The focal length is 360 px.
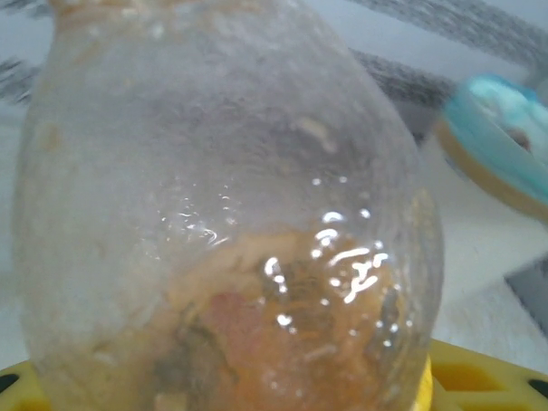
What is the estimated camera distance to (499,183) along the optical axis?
436 mm

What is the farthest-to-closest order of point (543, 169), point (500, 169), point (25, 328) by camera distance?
point (500, 169) → point (543, 169) → point (25, 328)

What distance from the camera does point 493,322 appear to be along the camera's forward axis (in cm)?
65.1

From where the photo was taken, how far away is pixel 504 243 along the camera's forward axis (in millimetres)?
480

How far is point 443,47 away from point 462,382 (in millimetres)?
724

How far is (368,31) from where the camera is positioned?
0.59 m

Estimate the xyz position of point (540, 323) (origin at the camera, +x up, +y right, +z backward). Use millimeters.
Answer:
(-250, 564, -750)

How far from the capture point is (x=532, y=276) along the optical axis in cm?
76.6

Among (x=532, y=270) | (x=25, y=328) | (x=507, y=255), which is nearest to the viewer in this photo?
(x=25, y=328)

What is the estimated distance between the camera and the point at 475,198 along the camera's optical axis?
0.46 m

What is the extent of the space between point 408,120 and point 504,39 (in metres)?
0.22

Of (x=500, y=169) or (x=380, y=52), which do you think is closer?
(x=500, y=169)

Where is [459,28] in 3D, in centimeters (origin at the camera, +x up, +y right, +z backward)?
(31.3, 32.9, -63.3)

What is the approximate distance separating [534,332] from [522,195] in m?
0.41

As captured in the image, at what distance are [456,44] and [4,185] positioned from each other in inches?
30.23

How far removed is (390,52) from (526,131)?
0.27 meters

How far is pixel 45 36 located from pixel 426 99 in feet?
2.23

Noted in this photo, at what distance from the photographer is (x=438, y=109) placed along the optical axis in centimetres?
78.4

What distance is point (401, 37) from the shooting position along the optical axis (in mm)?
615

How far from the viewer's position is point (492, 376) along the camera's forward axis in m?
0.07

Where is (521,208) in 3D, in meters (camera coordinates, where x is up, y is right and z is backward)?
(-0.004, 0.303, -0.437)

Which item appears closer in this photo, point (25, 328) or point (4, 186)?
point (25, 328)

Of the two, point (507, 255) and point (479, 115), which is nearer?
point (479, 115)
